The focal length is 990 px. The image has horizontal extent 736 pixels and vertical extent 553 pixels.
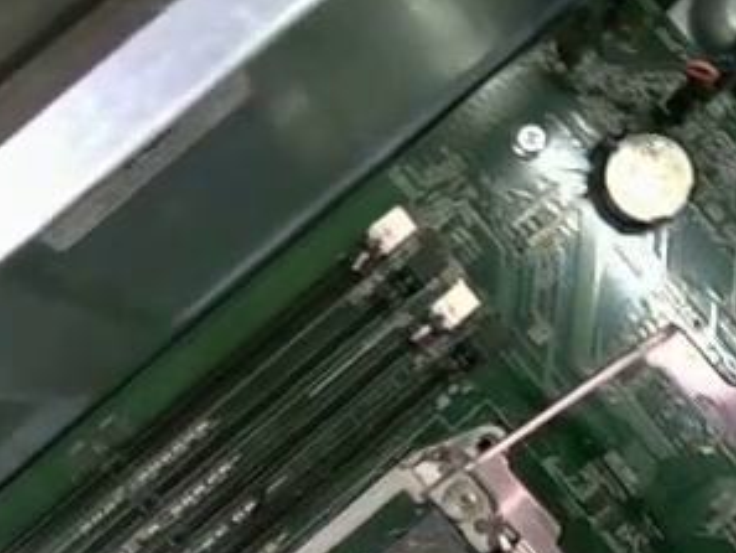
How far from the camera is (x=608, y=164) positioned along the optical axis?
22.5 cm

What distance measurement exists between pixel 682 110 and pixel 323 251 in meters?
0.088

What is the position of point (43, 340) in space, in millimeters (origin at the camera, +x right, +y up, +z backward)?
(-50, -10, -150)

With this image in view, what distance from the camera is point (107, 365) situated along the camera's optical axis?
0.198 meters

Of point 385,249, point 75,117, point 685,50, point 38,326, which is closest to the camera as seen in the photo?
point 75,117

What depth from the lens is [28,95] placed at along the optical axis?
2.81 inches

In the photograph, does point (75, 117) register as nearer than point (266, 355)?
Yes

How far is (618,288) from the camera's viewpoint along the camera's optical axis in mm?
227

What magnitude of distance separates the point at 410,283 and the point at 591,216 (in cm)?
4.9

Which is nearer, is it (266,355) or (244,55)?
(244,55)

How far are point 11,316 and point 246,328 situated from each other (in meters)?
0.095

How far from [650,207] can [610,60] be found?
1.42 inches

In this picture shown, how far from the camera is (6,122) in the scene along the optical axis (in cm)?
7.1

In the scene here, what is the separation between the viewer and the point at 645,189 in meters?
0.224

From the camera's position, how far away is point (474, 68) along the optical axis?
0.219m

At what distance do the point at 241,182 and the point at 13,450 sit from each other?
9.3 centimetres

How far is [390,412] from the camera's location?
0.217 m

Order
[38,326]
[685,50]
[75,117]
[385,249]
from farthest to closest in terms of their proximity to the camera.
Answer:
[685,50] → [385,249] → [38,326] → [75,117]

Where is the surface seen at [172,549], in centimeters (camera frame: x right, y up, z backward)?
(-4.3, -6.0, -21.2)

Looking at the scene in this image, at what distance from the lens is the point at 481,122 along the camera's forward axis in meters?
0.230

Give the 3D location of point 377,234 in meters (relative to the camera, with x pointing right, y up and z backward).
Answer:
(0.002, 0.008, -0.207)

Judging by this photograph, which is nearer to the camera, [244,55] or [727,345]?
[244,55]
